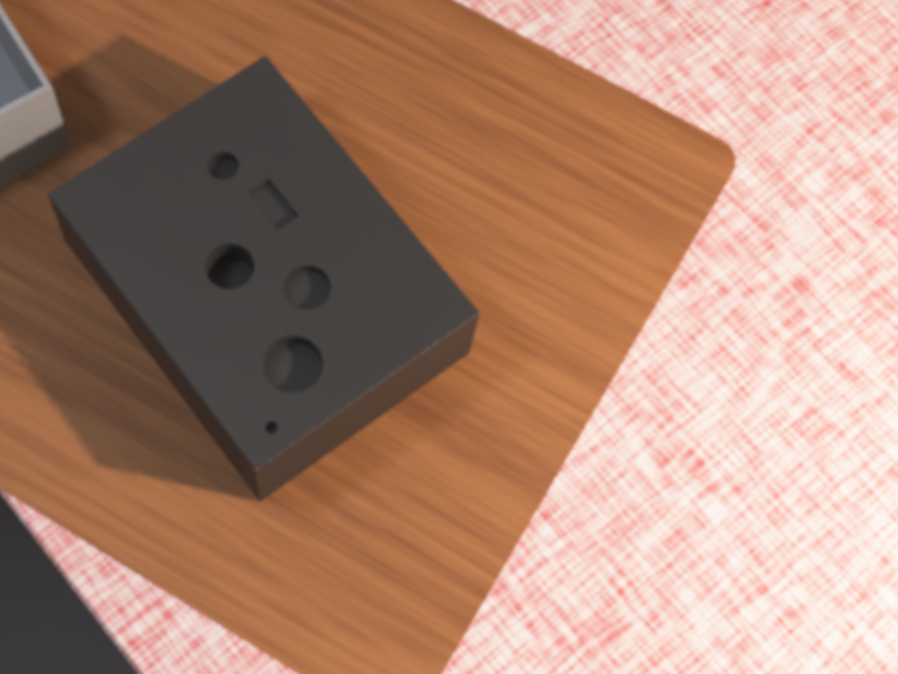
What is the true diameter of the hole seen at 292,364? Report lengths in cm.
3.0
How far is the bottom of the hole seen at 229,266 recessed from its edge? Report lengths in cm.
2.1
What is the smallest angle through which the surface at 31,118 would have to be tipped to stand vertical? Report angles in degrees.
0
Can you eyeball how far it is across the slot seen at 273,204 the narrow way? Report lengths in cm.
1.4
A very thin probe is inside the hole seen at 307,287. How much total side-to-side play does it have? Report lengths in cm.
2.4
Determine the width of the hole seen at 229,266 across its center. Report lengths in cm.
2.5
